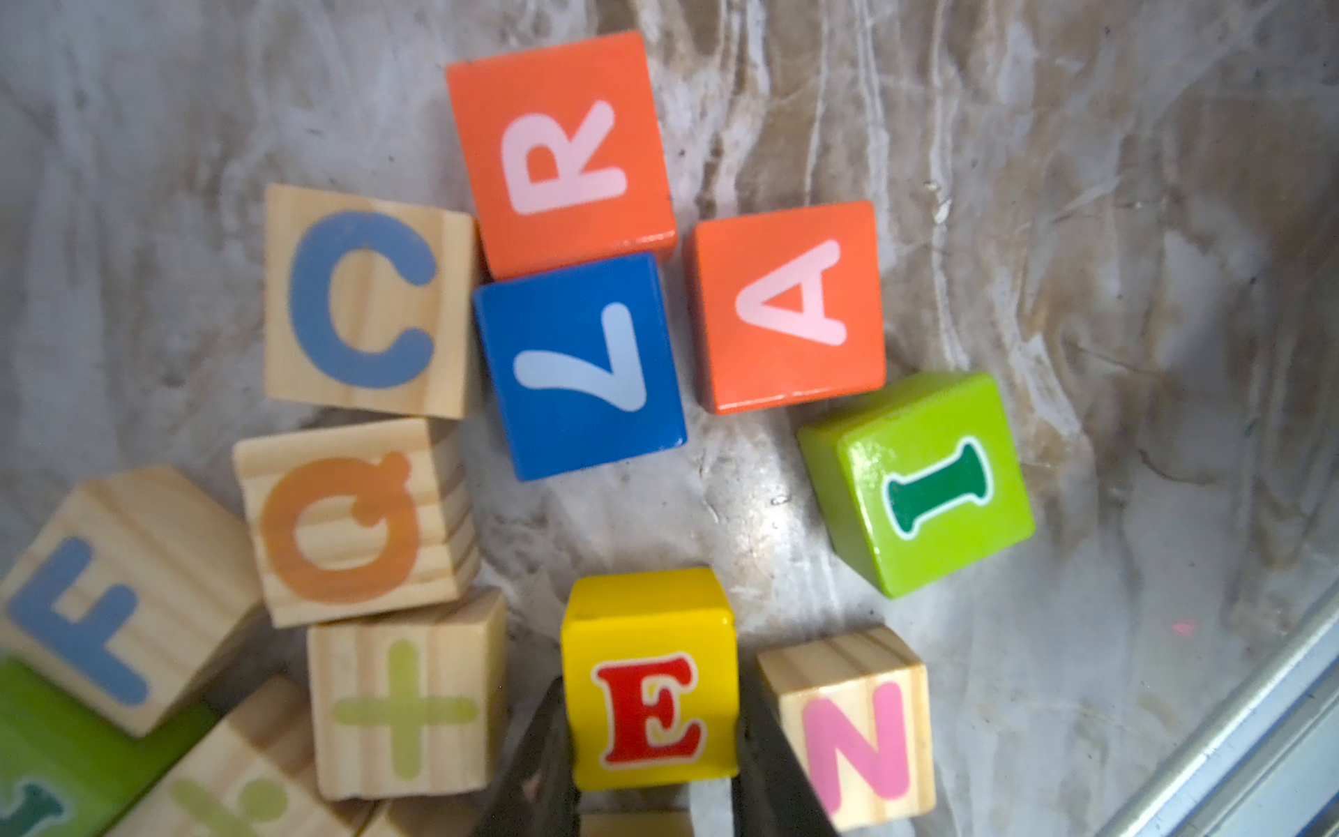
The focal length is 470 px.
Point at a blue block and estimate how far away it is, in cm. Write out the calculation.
Pixel: (574, 333)
Edges: (494, 385), (670, 348)
Size in the image = sqrt((670 - 494)^2 + (385 - 348)^2) = 180 px
Physical size: about 2.9 cm
Distance = focal length * physical size / size in the image = 470 * 2.9 / 180 = 7.6 cm
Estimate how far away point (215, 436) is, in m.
0.09
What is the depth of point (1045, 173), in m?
0.09
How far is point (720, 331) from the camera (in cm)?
7.7
